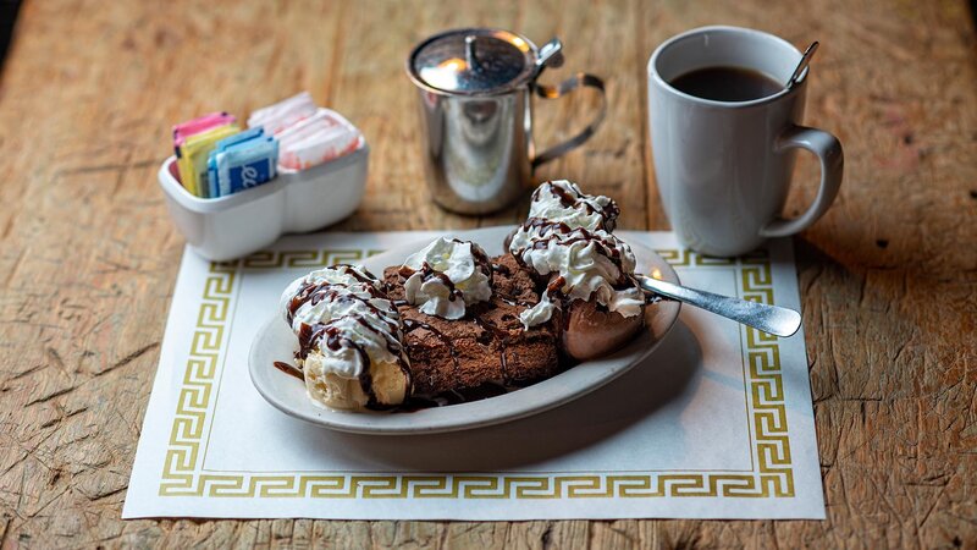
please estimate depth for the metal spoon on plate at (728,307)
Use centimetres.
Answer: It's roughly 95.9 centimetres from the lens.
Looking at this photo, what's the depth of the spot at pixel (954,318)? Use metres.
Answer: 1.000 metres.
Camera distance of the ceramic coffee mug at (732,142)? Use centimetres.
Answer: The camera is 99.8 centimetres from the ceramic coffee mug at (732,142).
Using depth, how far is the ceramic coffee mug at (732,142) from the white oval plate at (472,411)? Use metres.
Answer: approx 0.229 metres
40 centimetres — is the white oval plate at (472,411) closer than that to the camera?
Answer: Nope
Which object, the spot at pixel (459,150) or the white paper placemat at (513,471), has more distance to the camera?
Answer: The spot at pixel (459,150).
